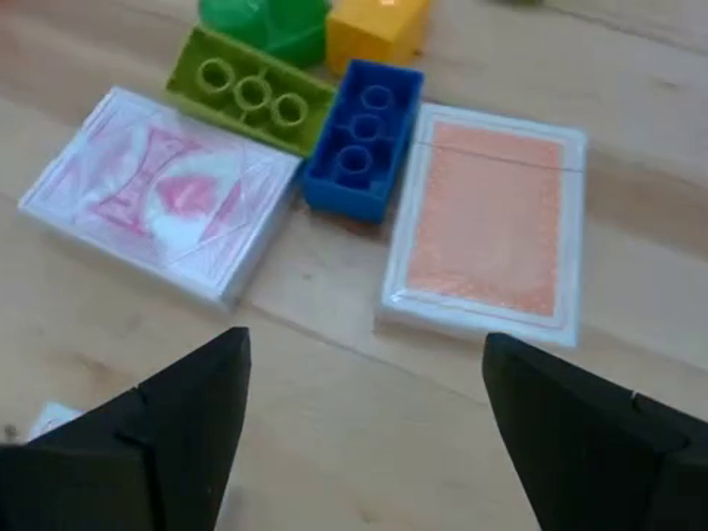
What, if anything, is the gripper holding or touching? Nothing
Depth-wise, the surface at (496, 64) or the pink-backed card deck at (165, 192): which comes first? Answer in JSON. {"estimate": "pink-backed card deck at (165, 192)"}
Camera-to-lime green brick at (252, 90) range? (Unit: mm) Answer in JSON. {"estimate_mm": 198}
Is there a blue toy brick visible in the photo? Yes, a blue toy brick is visible.
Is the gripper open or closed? Open
